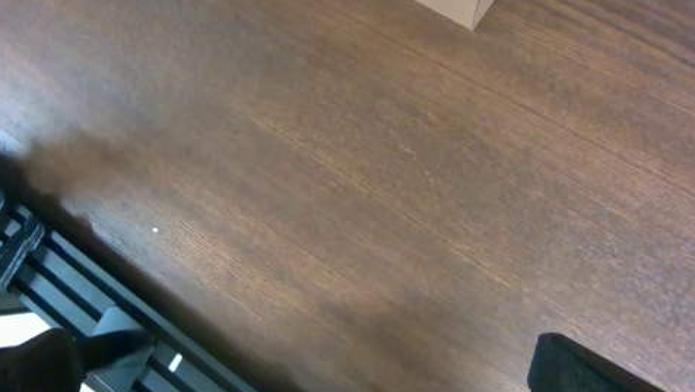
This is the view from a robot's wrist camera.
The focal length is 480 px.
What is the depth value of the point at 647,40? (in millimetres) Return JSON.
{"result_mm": 319}

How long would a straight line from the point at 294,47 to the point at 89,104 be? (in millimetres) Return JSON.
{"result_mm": 181}

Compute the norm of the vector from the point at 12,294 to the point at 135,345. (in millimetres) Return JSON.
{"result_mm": 122}

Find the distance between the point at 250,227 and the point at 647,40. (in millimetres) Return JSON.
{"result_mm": 294}

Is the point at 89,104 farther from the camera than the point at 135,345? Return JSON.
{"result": true}

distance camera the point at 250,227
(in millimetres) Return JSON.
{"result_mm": 343}

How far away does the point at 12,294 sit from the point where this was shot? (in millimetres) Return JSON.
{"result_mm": 351}

